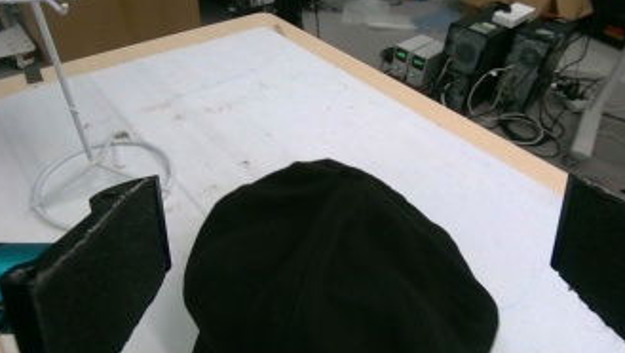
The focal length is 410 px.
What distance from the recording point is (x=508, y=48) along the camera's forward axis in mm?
1713

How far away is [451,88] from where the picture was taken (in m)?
1.771

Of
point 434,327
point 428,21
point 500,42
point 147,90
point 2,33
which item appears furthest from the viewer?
point 428,21

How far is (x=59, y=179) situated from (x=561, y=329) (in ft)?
1.634

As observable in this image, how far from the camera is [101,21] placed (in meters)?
1.880

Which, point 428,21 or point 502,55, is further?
point 428,21

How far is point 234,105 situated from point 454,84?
142.2 centimetres

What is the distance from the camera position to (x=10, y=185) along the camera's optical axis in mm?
426

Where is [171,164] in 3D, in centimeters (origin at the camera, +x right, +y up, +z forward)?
(-15.4, 1.4, 45.5)

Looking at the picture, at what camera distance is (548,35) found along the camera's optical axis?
163.2cm

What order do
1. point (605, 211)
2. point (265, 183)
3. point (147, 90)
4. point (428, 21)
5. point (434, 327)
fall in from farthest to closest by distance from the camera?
point (428, 21)
point (147, 90)
point (265, 183)
point (434, 327)
point (605, 211)

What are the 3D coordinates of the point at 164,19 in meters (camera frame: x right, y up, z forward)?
(-0.739, 0.783, 2.055)

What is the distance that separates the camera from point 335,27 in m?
2.465

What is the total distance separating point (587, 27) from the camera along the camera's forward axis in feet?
8.125

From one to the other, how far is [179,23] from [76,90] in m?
1.724

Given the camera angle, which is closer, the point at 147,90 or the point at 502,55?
the point at 147,90

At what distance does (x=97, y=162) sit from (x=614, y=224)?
465 millimetres

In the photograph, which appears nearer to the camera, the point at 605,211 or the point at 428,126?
the point at 605,211

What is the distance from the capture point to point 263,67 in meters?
0.641

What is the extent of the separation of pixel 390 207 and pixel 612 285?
217 millimetres

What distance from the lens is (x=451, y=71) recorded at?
1.736 meters

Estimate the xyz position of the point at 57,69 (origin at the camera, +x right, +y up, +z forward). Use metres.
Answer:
(-0.215, 0.091, 0.347)

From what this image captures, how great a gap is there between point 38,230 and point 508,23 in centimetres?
175.6
